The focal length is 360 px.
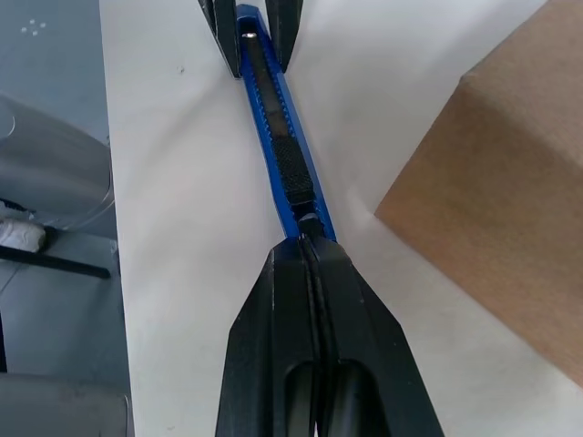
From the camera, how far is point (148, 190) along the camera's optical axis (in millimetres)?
130

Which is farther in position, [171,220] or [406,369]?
[171,220]

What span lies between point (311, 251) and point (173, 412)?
2.47 inches

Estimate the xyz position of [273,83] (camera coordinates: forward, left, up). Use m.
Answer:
(0.131, 0.005, 0.049)

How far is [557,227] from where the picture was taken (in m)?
0.06

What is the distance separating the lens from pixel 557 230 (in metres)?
0.06

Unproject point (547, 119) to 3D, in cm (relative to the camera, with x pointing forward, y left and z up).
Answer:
(5.5, -4.0, 1.5)

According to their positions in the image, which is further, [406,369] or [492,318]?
[492,318]

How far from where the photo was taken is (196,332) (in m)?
0.11

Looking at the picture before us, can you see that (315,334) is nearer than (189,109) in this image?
Yes

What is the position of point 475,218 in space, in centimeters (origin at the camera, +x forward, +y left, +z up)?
(7.4, -3.9, 0.0)

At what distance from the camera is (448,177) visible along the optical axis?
71mm

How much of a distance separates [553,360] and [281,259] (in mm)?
75

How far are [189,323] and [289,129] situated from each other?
2.71 inches

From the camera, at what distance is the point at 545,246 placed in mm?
66

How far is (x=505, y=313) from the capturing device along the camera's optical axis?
9.1cm

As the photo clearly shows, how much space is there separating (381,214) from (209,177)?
6.2 centimetres

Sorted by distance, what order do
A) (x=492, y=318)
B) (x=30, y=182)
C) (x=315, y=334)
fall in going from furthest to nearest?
1. (x=30, y=182)
2. (x=492, y=318)
3. (x=315, y=334)

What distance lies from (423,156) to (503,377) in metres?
0.07

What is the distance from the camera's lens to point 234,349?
6.5cm

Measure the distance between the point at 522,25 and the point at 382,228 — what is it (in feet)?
0.21

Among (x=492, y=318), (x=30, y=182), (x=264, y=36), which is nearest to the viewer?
(x=492, y=318)

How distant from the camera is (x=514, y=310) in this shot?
0.09 meters
